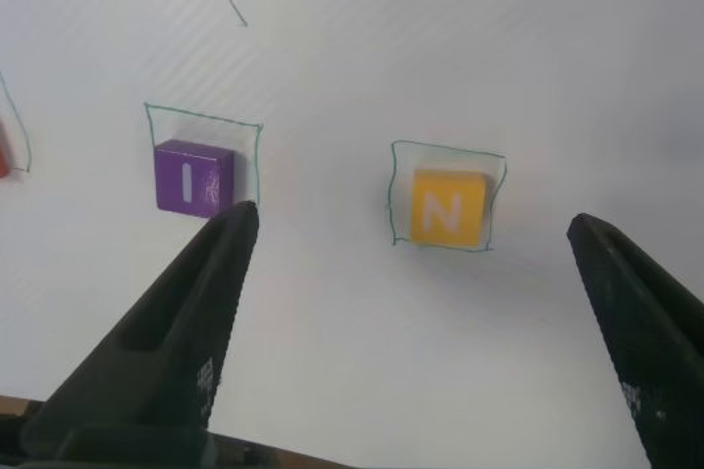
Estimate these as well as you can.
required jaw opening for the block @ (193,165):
3.2 cm
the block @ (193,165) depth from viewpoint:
18.2 cm
